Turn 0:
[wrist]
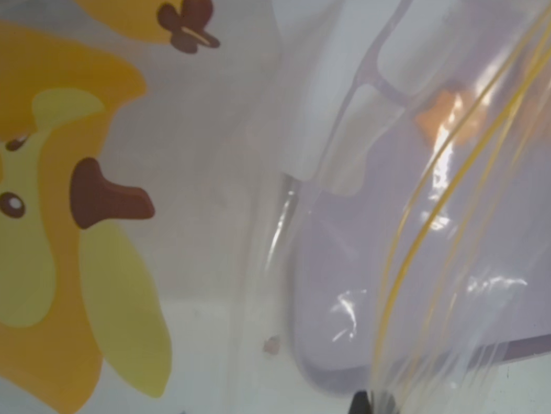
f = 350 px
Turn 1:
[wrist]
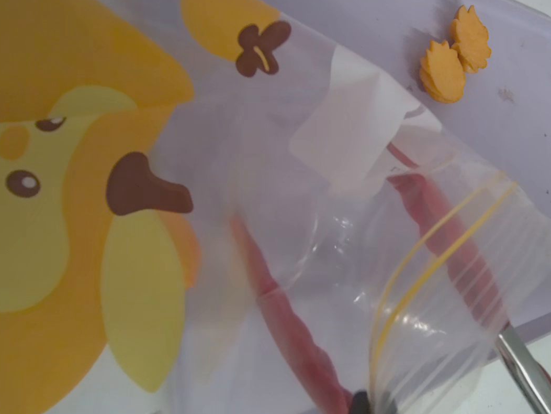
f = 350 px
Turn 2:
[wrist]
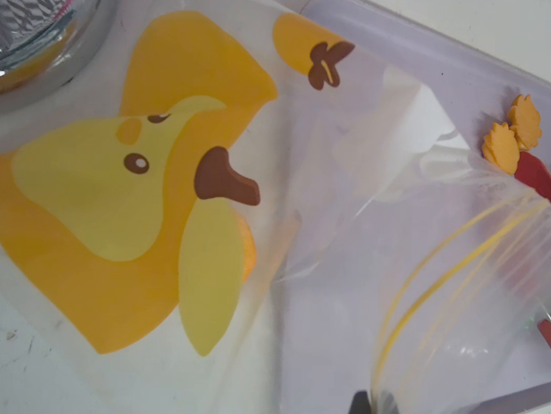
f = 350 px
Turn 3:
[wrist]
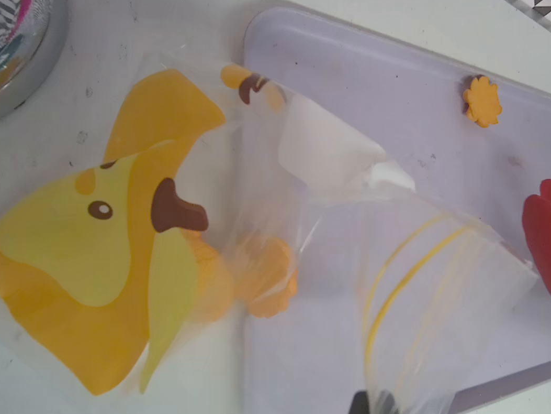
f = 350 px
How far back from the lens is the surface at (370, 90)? 27.6cm, roughly.
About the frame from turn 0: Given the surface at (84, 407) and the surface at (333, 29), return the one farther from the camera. That would be the surface at (333, 29).
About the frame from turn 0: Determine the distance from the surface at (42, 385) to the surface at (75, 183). Roughly 8.5cm in a straight line.
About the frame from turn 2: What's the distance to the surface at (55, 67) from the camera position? I'd say 17.3cm.
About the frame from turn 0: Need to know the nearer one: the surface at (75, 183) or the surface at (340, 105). I'd say the surface at (75, 183).
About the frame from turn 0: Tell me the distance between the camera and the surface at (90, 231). The depth is 18.5cm.
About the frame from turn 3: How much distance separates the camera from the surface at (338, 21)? The camera is 26.7cm from the surface at (338, 21).
